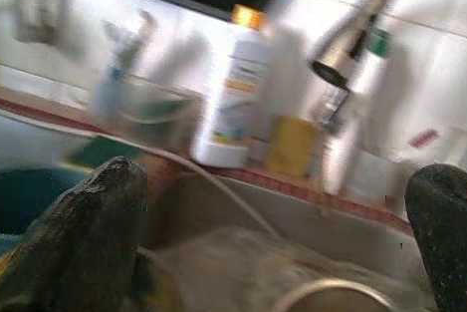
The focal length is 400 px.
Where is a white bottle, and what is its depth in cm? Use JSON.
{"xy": [221, 139], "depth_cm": 57.4}
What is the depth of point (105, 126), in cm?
62.6
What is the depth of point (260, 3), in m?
0.580
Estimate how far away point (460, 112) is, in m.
0.620
